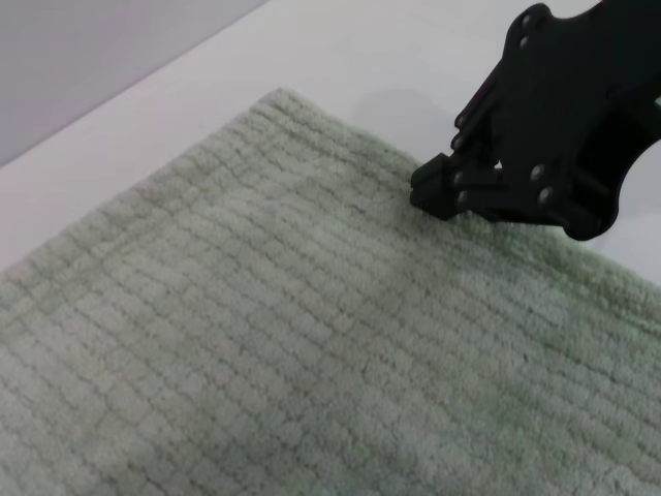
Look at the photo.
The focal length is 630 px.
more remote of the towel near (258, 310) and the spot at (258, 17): the spot at (258, 17)
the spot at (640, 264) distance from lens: 24.8 centimeters
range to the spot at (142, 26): 31.7 centimeters
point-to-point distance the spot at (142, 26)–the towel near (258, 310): 17.1 centimeters
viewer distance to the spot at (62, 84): 30.0 centimeters
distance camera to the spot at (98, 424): 21.0 centimeters
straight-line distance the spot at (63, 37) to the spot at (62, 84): 2.2 centimeters
